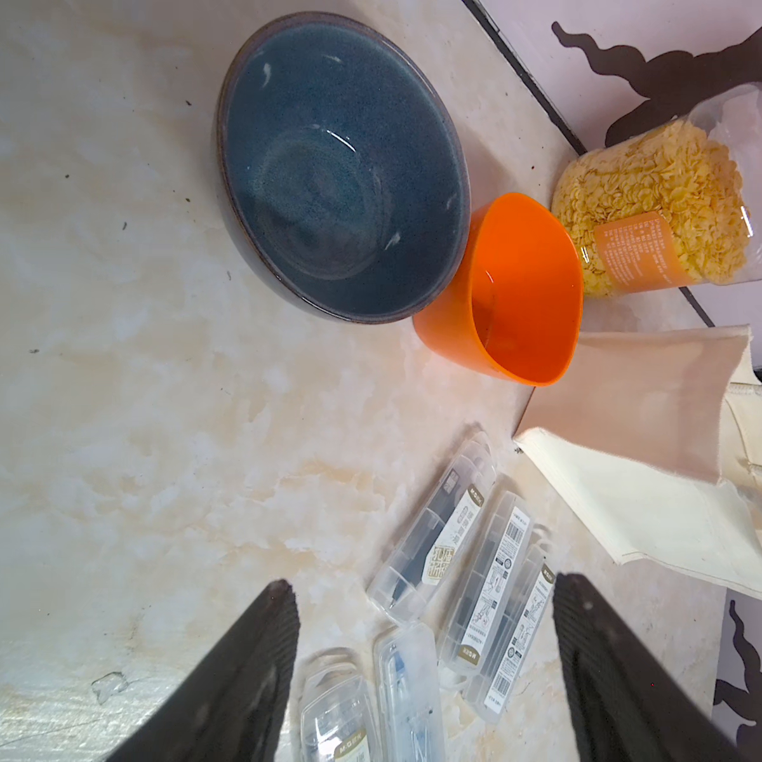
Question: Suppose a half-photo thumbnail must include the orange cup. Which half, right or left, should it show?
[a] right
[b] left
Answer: [a]

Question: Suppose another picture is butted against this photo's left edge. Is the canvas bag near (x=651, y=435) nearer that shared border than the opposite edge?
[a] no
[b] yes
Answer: [a]

